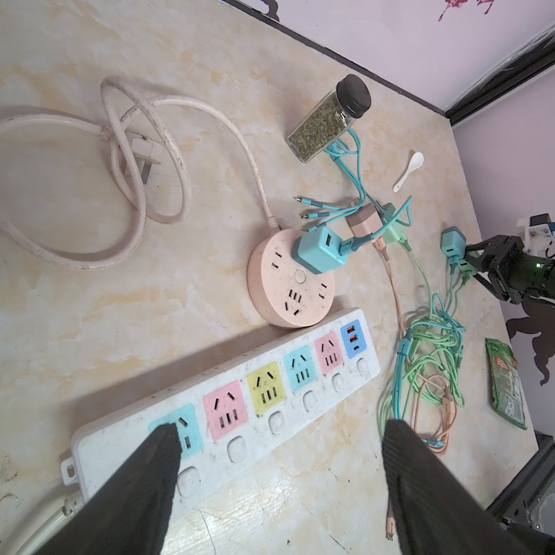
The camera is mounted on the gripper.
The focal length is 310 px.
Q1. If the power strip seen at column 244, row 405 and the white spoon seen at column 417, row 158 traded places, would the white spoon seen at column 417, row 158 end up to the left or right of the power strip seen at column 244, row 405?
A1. left

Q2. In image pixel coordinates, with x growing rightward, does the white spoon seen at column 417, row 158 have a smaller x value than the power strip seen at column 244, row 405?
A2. no

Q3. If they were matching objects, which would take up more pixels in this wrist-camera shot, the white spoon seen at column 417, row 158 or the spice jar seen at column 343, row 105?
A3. the spice jar

